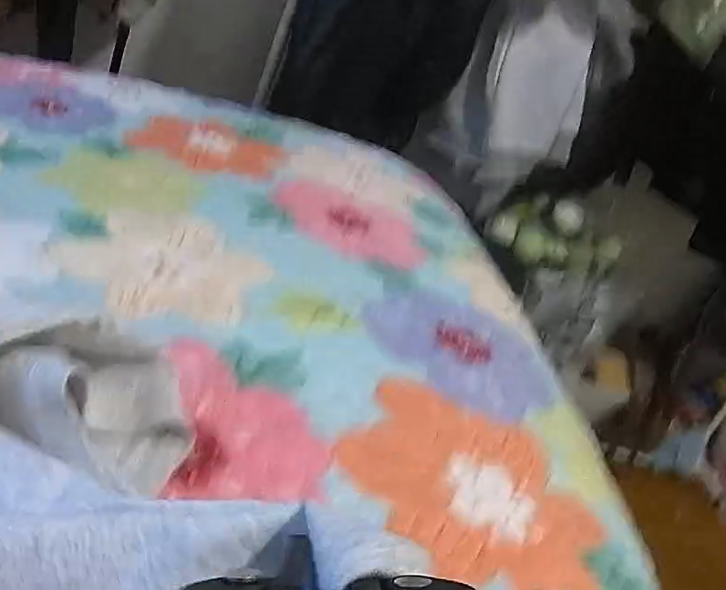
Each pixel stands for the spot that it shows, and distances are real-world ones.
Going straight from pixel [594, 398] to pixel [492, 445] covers 1.190 m.
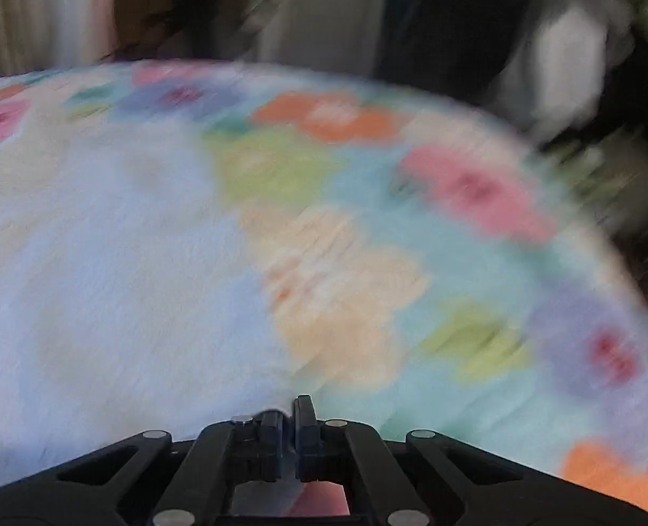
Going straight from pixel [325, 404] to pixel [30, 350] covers 0.142 m.
